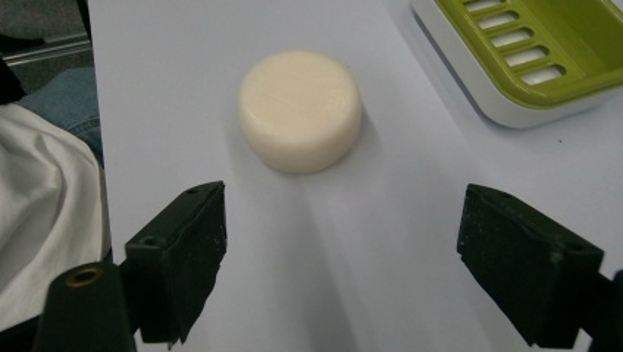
width of the soap bar at (301, 110)? Roughly is fine.
=> The soap bar at (301, 110): about 6 cm.
